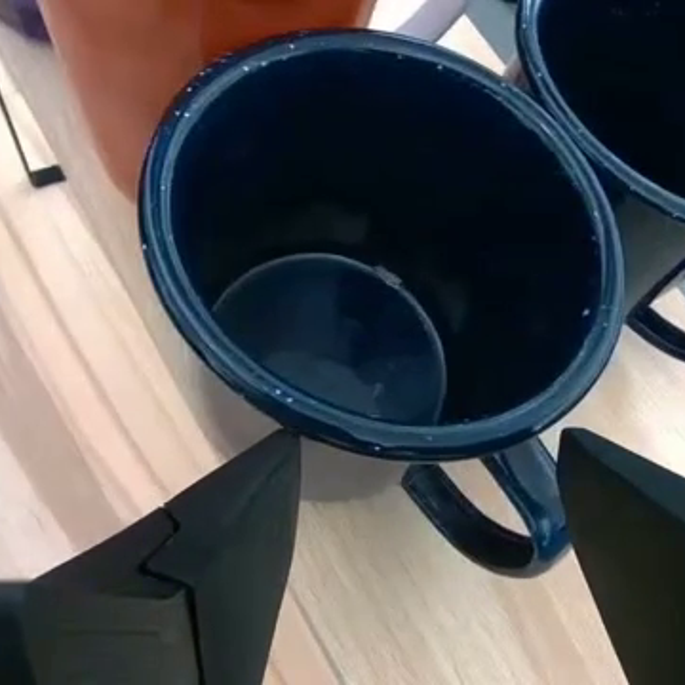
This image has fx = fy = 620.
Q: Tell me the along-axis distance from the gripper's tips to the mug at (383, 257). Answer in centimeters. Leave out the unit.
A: 10.6
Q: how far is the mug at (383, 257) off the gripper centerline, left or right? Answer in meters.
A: left 0.011
